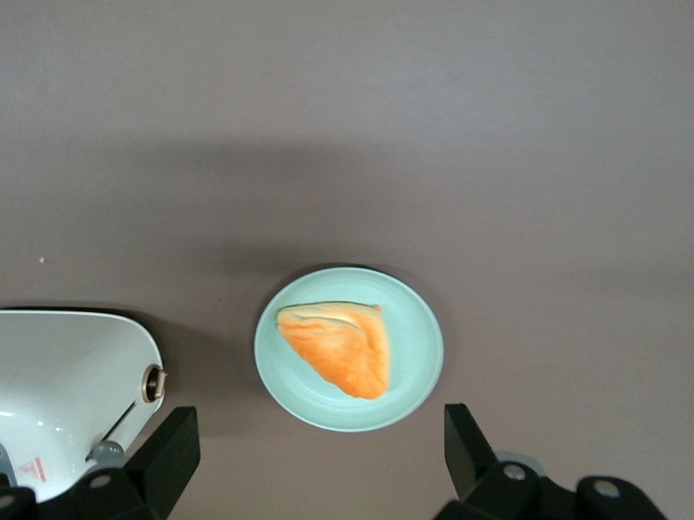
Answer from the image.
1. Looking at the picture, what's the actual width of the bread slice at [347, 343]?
3.9 inches.
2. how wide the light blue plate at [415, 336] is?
8.0 inches.
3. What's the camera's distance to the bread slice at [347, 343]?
16.5 inches.
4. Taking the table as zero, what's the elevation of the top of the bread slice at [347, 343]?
1.9 inches.
